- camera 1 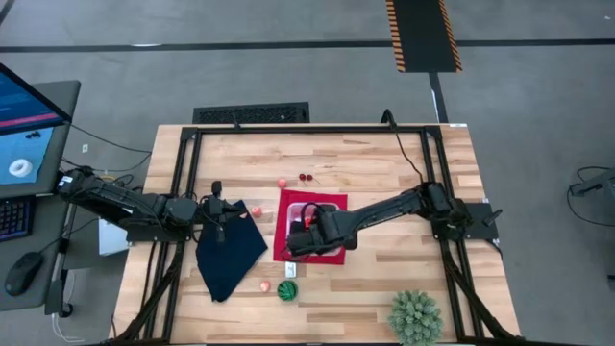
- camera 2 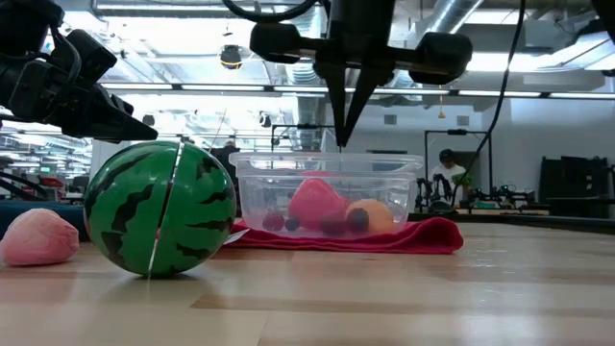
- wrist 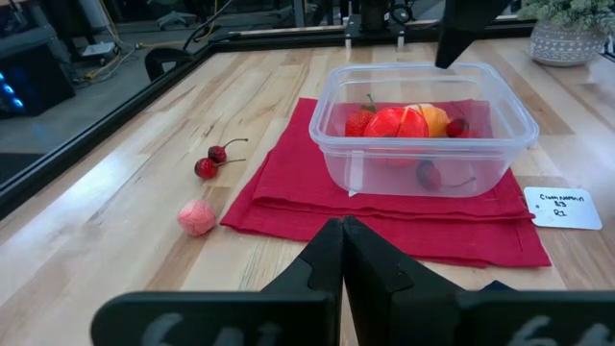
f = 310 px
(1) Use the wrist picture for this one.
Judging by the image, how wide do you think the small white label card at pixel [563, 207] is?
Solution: I'd put it at 5.5 cm.
